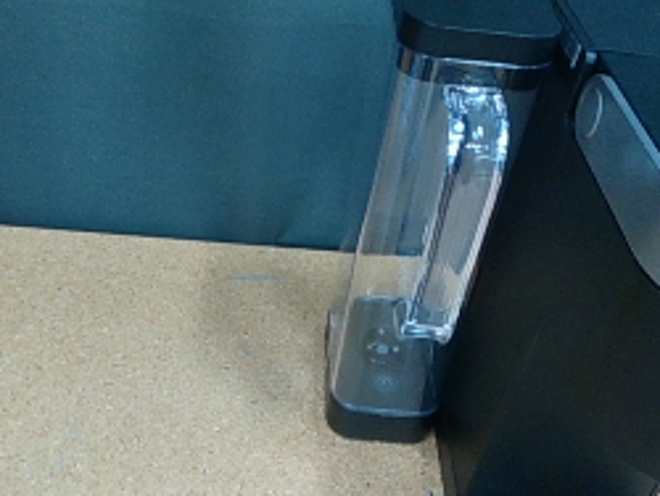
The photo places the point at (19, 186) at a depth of 0.679 meters.
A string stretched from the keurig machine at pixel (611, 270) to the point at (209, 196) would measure 0.432 meters.
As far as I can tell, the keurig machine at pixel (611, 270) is 0.329 meters from the camera.
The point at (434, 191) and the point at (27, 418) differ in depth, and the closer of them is the point at (434, 191).
